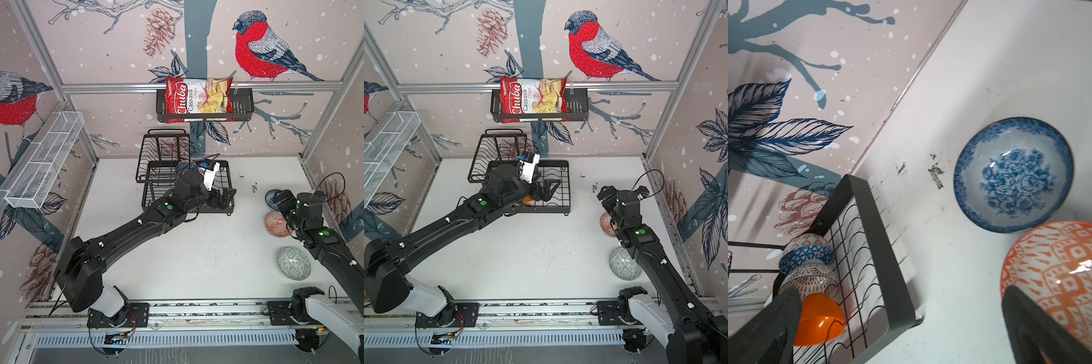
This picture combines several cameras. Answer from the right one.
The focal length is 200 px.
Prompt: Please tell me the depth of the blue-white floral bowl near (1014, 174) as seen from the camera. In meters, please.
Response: 0.259 meters

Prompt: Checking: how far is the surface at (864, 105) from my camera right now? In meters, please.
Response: 0.504 meters

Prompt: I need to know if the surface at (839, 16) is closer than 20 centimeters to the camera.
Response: no

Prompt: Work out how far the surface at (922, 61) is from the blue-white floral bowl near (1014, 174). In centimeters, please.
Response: 36.6 centimeters

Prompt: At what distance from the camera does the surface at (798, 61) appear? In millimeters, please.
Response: 397 millimeters

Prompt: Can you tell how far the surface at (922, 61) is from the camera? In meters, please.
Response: 0.491 meters

